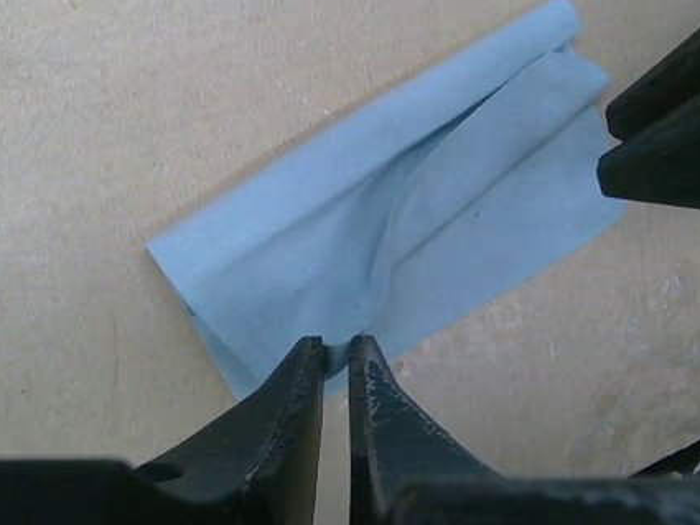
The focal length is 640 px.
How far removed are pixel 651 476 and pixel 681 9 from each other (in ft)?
0.507

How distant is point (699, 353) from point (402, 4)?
0.150 metres

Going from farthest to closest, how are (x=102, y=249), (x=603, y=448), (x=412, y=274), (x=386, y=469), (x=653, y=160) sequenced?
1. (x=603, y=448)
2. (x=412, y=274)
3. (x=102, y=249)
4. (x=653, y=160)
5. (x=386, y=469)

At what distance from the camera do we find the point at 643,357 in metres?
0.206

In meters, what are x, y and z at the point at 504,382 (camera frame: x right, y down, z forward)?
(0.047, 0.036, 0.194)

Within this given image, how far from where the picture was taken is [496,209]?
0.188 meters

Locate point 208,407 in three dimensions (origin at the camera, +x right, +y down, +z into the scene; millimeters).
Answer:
(-37, 38, 171)

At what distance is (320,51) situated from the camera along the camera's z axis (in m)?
0.173

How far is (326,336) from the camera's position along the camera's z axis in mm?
176

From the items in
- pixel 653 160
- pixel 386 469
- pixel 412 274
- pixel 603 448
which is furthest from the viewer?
pixel 603 448

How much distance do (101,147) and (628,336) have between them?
0.167m

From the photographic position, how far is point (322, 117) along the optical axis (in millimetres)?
174

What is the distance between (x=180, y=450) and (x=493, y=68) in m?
0.143

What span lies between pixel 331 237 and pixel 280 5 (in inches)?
2.50

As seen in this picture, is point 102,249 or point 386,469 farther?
point 102,249

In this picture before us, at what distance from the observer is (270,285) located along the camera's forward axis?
0.563 ft

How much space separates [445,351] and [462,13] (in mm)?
99

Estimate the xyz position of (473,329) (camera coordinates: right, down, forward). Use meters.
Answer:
(0.037, 0.020, 0.190)

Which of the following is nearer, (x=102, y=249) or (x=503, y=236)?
(x=102, y=249)

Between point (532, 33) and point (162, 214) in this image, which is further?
point (532, 33)

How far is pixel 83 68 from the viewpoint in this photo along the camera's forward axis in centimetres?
15.8

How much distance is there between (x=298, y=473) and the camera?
91 millimetres

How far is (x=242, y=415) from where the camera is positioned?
9.8 cm
